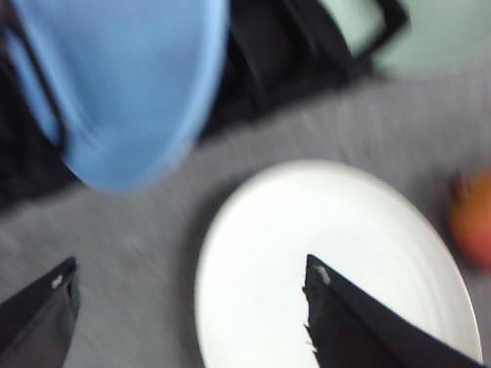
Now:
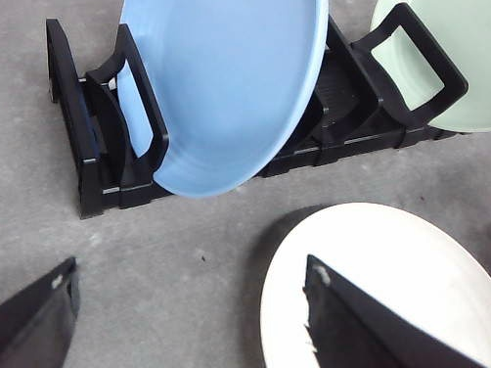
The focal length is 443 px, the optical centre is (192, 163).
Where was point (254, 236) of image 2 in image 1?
[189, 212]
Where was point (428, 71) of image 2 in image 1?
[370, 0]
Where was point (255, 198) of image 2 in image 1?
[187, 169]
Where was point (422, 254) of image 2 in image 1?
[365, 209]
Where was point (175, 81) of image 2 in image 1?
[79, 46]
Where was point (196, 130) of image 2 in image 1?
[108, 105]
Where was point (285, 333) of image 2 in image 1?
[225, 316]
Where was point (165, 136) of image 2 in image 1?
[65, 124]
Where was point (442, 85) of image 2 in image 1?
[384, 20]
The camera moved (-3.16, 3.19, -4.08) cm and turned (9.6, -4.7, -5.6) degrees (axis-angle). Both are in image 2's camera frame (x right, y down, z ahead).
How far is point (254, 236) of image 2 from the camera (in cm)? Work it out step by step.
Match in image 1: (189, 212)
Lens distortion: small
Corrected for the turn = (189, 212) rotated by (-9.6, 4.7, 5.6) degrees = (217, 291)
Disparity in y = 291 - 236 = 55 px
Pixels from centre = 291 - 163 = 128 px
Depth = (focal length * move down - pixels from centre * move ahead) / disparity = (443 * 3.19 - 128 * (-4.08)) / 55 = (1413.17 - (-522.24)) / 55 = 1935.41 / 55 = 35.2 cm
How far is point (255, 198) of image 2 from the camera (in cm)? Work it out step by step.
Match in image 1: (187, 169)
Lens distortion: small
Corrected for the turn = (187, 169) rotated by (-9.6, 4.7, 5.6) degrees = (219, 245)
Disparity in y = 245 - 198 = 47 px
Pixels from centre = 245 - 163 = 82 px
Depth = (focal length * move down - pixels from centre * move ahead) / disparity = (443 * 3.19 - 82 * (-4.08)) / 47 = (1413.17 - (-334.56)) / 47 = 1747.73 / 47 = 37.2 cm
